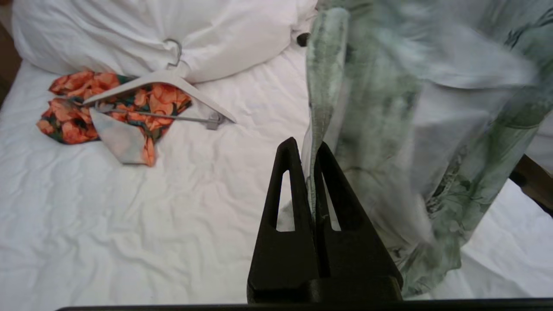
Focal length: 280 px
Input: By how much does the camera's distance to the point at (217, 62) exceed its distance to the point at (264, 140) in m?
Output: ~0.134 meters
Input: how far away is the point at (43, 279) from the camera in this shot
[m]
Output: ~0.502 meters
Input: Looking at this photo, what's the depth of the point at (515, 289) in m?
Output: ~0.436 meters
Input: Looking at this photo, what's the depth of the point at (185, 297) in m?
Output: ~0.464 meters
Input: quick q: the point at (41, 158) under 0.3 meters from the cam? Answer yes or no.
Output: no
Input: Guess how far the point at (37, 289) is from the lens. [m]
Output: ~0.491 meters
Input: Distance of the point at (41, 158) relative to the point at (515, 289) in m?
Output: ~1.045 meters
